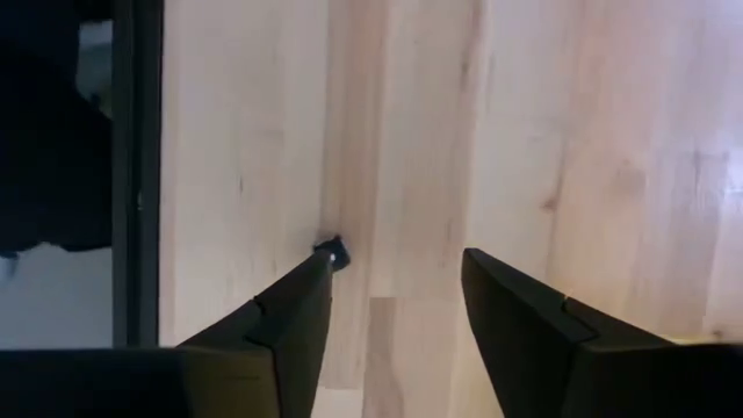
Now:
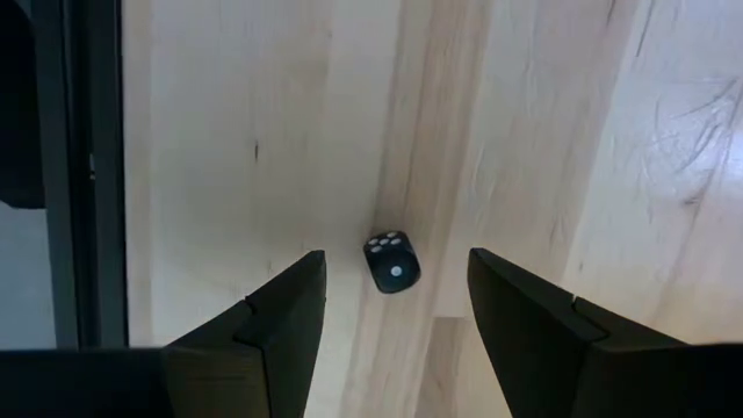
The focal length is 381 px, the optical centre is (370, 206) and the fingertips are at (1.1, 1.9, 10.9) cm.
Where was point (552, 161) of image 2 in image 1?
[440, 177]
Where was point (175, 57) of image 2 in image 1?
[192, 127]
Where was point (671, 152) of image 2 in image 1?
[527, 168]
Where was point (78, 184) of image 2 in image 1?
[131, 214]
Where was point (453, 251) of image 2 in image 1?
[378, 247]
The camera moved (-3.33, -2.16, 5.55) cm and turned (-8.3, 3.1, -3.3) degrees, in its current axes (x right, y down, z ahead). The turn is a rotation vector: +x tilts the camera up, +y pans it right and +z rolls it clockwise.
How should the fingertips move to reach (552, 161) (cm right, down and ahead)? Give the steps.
In image 1: (440, 177)
Lens distortion: small
Corrected for the turn = (440, 177) rotated by (8.3, -3.1, 3.3) degrees = (423, 125)
Parallax in x = 423 - 552 = -129 px
Pixels from centre = 423 - 370 = 53 px
Depth = (focal length * move right - pixels from centre * move ahead) / parallax = (381 * (-3.33) - 53 * 5.55) / (-129) = (-1268.73 - 294.15) / (-129) = -1562.88 / (-129) = 12.1 cm
Right of the camera = (x - centre x) * depth / focal length = (552 - 370) * 12.1 / 381 = 5.8 cm
Down from the camera = (y - centre y) * depth / focal length = (161 - 206) * 12.1 / 381 = -1.4 cm
From the fingertips = (right, down, depth) - fingertips = (5.8, -1.4, 12.1) - (1.1, 1.9, 10.9) = (4.7, -3.3, 1.2) cm
Would the fingertips close on that exact spot? no
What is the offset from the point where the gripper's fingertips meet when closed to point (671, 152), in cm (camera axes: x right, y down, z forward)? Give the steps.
In image 1: (527, 168)
Lens distortion: small
Corrected for the turn = (527, 168) rotated by (8.3, -3.1, 3.3) degrees = (510, 121)
Parallax in x = 510 - 671 = -161 px
Pixels from centre = 510 - 370 = 140 px
Depth = (focal length * move right - pixels from centre * move ahead) / parallax = (381 * (-3.33) - 140 * 5.55) / (-161) = (-1268.73 - 777) / (-161) = -2045.73 / (-161) = 12.7 cm
Right of the camera ≈ 10.2 cm
Down from the camera ≈ -1.8 cm
From the fingertips = (right, down, depth) - fingertips = (10.2, -1.8, 12.7) - (1.1, 1.9, 10.9) = (9.1, -3.7, 1.8) cm
Would the fingertips close on that exact spot? no
